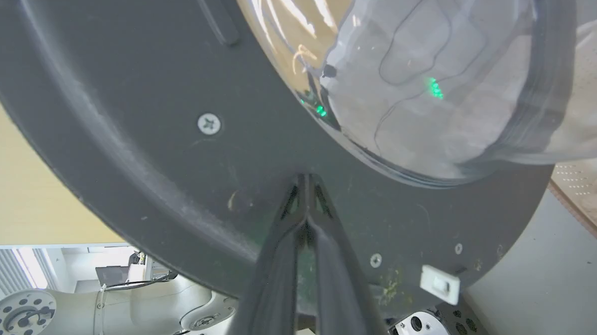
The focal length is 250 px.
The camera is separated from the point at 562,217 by 42 centimetres.
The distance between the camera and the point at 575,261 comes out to 39 centimetres.
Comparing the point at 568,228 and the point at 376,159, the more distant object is the point at 568,228.
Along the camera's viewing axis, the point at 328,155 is 13 centimetres out.
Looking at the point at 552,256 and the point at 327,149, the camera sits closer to the point at 327,149.
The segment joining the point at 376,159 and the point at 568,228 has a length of 52 centimetres.
